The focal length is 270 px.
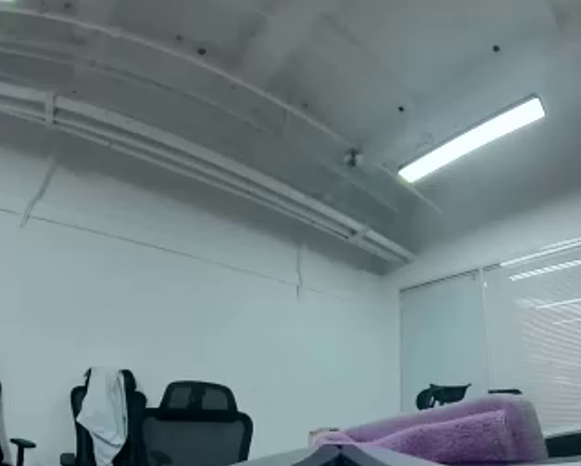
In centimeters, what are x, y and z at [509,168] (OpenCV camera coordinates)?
(240.0, -88.6, 263.9)

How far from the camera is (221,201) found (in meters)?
2.813

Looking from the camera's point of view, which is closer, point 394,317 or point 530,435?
point 530,435

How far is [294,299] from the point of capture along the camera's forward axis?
108.59 inches

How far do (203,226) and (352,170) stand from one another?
168.5 cm

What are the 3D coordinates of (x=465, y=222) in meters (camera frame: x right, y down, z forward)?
(1.991, -0.208, 2.867)

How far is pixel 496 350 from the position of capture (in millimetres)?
2015

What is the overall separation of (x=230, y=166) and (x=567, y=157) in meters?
3.264

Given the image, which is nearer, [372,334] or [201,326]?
[201,326]

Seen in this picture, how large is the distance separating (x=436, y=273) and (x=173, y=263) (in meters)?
2.762

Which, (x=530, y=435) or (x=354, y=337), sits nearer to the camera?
(x=530, y=435)

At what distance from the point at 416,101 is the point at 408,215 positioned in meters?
1.507

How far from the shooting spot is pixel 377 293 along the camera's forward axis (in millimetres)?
3487

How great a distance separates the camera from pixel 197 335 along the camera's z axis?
2114mm

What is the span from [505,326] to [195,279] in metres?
2.905

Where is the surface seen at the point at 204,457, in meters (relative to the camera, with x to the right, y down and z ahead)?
(-0.405, 0.909, 0.904)

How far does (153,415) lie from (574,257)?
10.840 ft

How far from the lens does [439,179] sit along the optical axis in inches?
130.28

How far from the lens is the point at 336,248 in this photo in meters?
3.410

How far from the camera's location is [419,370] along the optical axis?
8.542 ft

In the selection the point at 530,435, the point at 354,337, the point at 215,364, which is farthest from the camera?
the point at 354,337

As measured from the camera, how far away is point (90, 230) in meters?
2.044

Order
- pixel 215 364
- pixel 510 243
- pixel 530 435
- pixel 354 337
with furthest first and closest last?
pixel 354 337 > pixel 510 243 > pixel 215 364 > pixel 530 435
